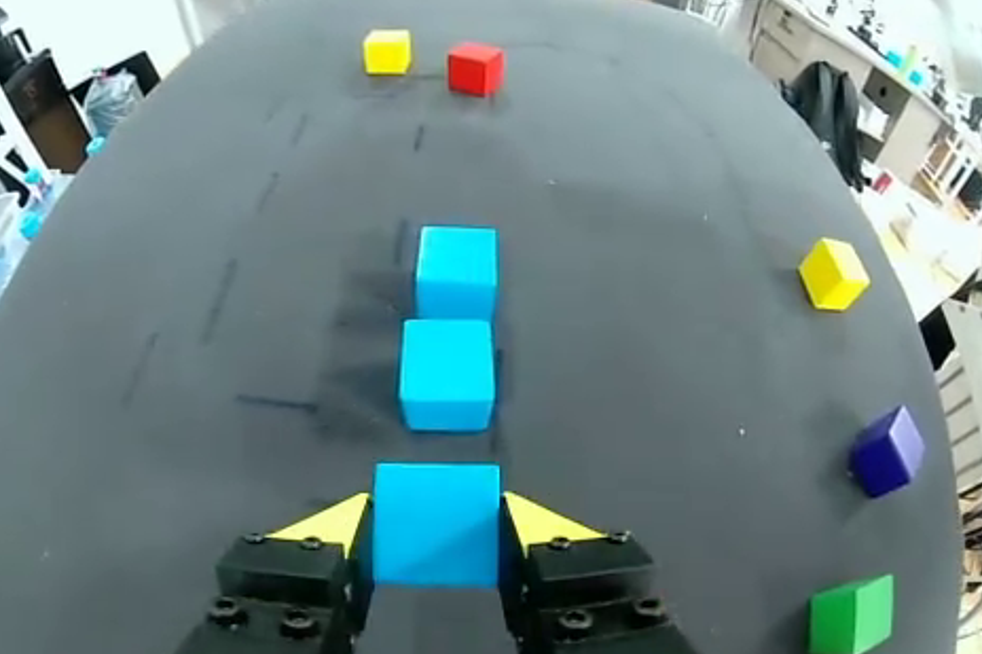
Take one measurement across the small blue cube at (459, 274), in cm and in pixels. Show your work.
Real span ≈ 3.0 cm
Edge pixels: (415, 274), (496, 274)
Apparent span = 496 - 415 = 81 px
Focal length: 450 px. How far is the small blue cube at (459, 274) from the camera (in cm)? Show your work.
Depth = focal length * real span / apparent span = 450 * 3.0 / 81 = 16.7 cm
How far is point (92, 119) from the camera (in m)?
1.30
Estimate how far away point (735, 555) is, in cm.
13.0
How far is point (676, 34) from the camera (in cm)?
40.2
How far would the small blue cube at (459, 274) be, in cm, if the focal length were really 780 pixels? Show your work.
Depth = focal length * real span / apparent span = 780 * 3.0 / 81 = 28.9 cm
